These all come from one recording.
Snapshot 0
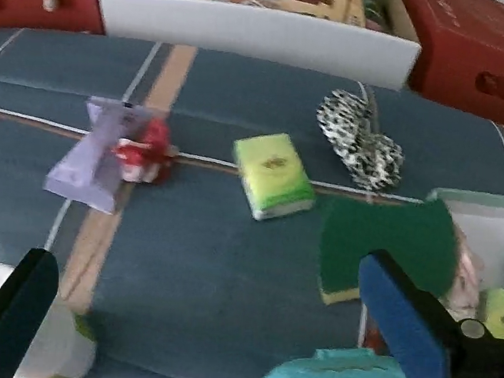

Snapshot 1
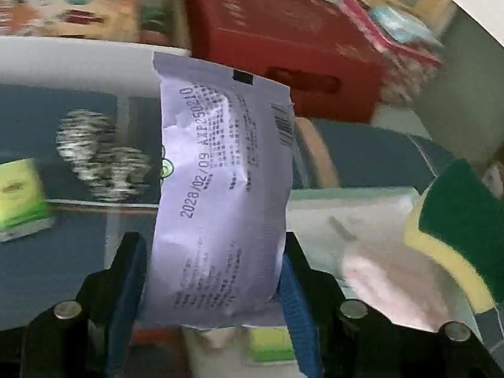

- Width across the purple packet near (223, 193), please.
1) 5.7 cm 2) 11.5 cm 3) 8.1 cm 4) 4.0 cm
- 4
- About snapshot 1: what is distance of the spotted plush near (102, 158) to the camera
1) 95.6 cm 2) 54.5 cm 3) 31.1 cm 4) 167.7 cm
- 3
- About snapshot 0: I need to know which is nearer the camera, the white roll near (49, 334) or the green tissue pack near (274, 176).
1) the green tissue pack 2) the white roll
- 2
